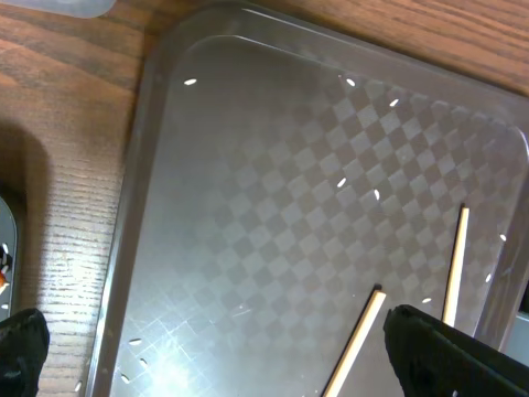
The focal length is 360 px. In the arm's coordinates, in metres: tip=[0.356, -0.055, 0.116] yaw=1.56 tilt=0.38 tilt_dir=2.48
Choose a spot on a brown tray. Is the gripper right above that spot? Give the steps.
Brown tray: at (319, 145)
Going straight down, the gripper lands at: (167, 224)
Gap right in the picture ≈ 0.094 m
Gap up in the picture ≈ 0.047 m
Picture right, in the arm's axes = (cos(yaw), sin(yaw)) = (cos(1.56), sin(1.56)) = (0.011, 1.000)
Picture up, in the arm's axes = (-sin(yaw), cos(yaw)) = (-1.000, 0.011)
Move = gap right · picture right + gap up · picture up = 0.094 · (0.011, 1.000) + 0.047 · (-1.000, 0.011) = (-0.046, 0.095) m
New position = tip + move = (0.356, -0.055) + (-0.046, 0.095) = (0.310, 0.040) m
Length of the move = √((-0.046)² + 0.095²) = 0.106 m
Lined up (within 0.02 m)? 0.106 ≥ 0.02, so no
